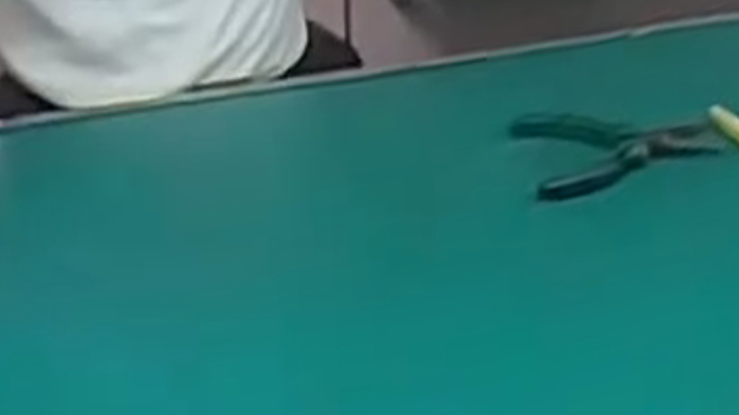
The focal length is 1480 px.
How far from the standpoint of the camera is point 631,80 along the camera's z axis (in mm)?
1112

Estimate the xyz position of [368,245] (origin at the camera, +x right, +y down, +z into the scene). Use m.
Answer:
(0.000, 0.026, 1.011)

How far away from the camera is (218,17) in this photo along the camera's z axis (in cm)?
126.6

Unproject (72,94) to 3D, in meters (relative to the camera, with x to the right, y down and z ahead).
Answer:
(-0.239, -0.090, 1.250)

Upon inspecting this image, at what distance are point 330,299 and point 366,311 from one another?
0.04 metres

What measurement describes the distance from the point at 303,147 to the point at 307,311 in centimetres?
19.1

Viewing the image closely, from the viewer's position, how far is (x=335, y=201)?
106.0cm

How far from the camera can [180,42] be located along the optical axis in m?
1.26

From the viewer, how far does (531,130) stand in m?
1.04

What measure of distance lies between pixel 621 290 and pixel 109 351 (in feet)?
1.13

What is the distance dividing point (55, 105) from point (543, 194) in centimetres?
47.1

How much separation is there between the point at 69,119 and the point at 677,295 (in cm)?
58.7

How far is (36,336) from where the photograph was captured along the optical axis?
106.0 cm

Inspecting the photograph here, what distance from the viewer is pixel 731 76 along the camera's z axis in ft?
3.62

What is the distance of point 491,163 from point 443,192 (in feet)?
0.13

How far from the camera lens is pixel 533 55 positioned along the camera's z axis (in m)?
1.17

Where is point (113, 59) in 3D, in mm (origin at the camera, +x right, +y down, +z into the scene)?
(-206, -119, 1250)

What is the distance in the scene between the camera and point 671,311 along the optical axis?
0.87m
